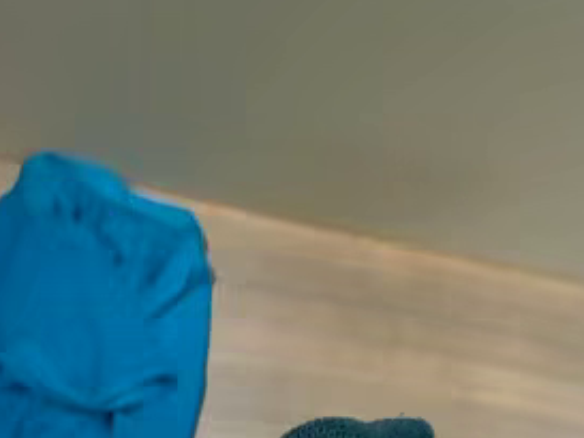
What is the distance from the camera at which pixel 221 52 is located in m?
0.623

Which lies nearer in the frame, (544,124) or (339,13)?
(339,13)

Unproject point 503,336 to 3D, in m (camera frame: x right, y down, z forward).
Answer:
(0.228, 0.127, 0.724)

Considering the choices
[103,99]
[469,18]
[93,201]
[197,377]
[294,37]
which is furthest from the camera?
[93,201]

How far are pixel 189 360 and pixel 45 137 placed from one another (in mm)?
285

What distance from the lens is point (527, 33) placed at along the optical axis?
1.784 ft

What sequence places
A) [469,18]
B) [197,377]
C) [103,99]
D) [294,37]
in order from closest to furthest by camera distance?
[469,18] → [294,37] → [197,377] → [103,99]

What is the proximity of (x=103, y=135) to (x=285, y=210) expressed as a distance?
0.663 feet

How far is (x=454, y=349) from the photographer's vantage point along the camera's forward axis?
707 mm

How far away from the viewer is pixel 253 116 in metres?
0.675

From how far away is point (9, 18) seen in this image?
0.643m

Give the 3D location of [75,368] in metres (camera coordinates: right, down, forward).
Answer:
(-0.183, 0.129, 0.623)

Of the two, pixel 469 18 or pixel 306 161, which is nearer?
pixel 469 18

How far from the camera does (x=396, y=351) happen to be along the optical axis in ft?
2.291

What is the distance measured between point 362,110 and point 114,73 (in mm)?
232

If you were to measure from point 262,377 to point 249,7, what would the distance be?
0.334 meters

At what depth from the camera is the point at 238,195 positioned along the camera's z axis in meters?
0.772

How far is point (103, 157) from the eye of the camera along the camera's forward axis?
30.15 inches

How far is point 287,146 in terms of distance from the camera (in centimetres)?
70.0

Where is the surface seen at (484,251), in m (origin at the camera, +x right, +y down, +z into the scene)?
(0.219, 0.036, 0.769)

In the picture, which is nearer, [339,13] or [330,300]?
[339,13]

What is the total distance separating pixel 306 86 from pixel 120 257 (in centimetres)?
24.9

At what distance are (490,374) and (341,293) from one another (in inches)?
6.96
